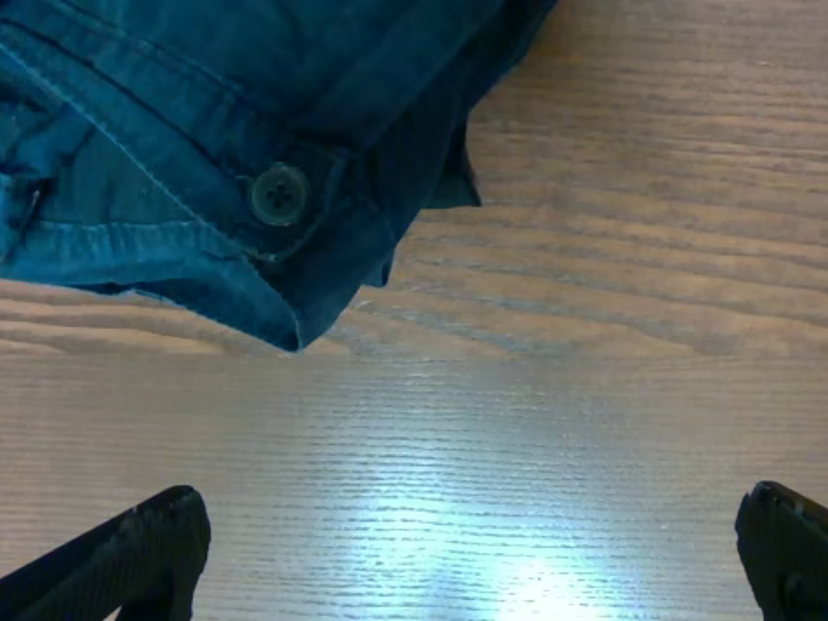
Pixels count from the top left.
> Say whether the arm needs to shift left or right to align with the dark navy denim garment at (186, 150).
Should be left.
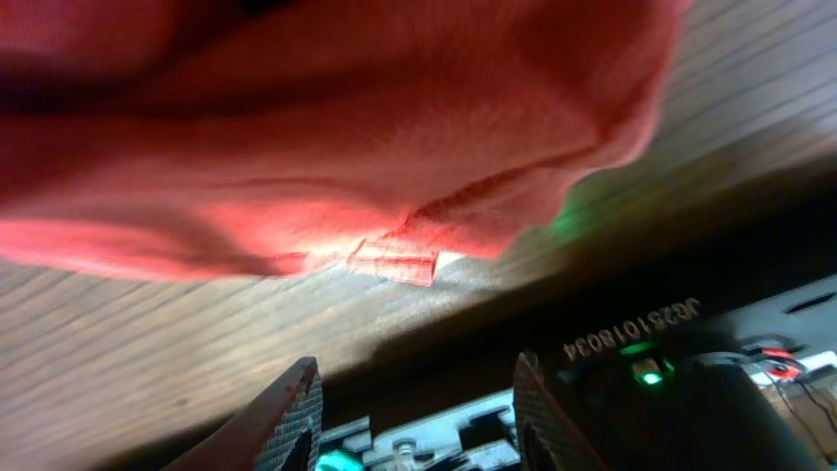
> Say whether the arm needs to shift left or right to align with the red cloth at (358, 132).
Should be left.
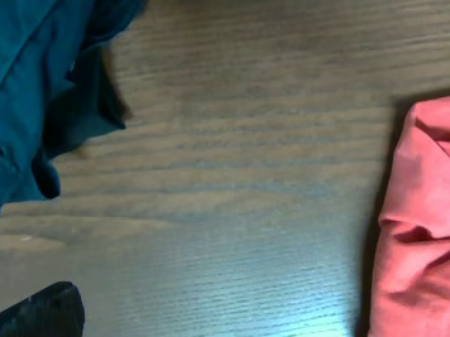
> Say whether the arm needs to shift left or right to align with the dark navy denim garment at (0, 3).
Should be left.
